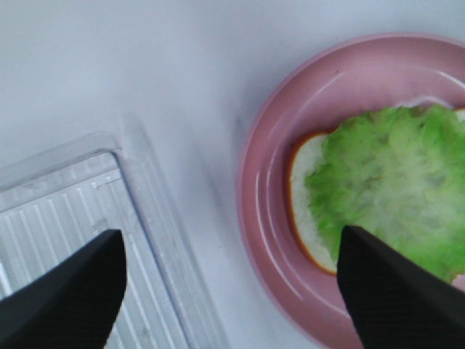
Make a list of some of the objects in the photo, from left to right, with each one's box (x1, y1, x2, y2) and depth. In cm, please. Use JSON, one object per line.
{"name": "clear plastic tray", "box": [0, 127, 228, 349], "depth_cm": 25.2}
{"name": "pink plate", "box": [238, 33, 465, 349], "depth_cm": 24.4}
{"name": "bread slice", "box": [288, 108, 465, 273], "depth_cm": 22.8}
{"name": "green lettuce leaf", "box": [305, 105, 465, 282], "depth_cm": 22.0}

